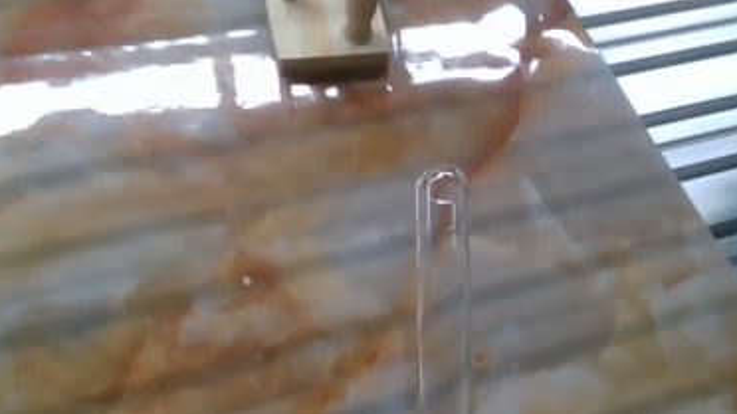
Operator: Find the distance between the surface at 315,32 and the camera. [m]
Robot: 0.512
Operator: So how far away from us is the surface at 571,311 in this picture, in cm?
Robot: 44.9
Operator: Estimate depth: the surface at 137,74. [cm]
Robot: 49.7
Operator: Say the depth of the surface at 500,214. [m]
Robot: 0.475
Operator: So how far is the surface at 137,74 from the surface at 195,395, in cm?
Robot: 18.4
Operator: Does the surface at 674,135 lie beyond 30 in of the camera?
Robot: No.
